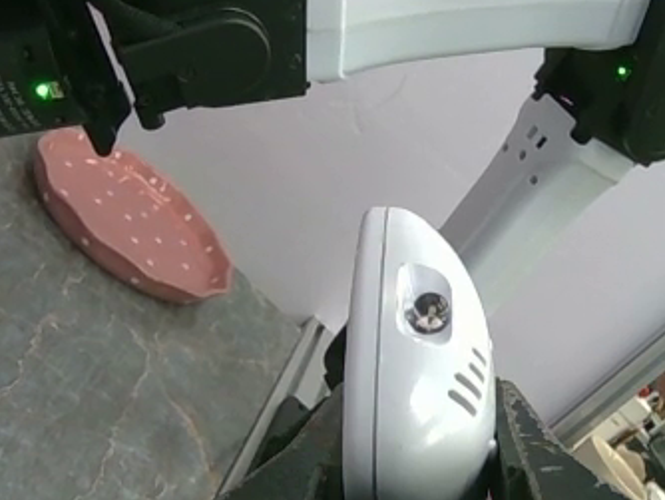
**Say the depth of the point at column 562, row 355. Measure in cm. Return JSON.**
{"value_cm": 85.2}

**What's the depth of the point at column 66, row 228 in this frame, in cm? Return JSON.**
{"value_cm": 62.3}

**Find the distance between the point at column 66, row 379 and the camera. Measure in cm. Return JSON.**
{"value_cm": 50.1}

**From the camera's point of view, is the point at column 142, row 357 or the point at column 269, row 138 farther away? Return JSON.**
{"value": "point at column 269, row 138"}

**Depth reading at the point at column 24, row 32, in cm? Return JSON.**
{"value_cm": 29.7}

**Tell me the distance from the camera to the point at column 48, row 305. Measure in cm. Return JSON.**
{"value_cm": 54.5}

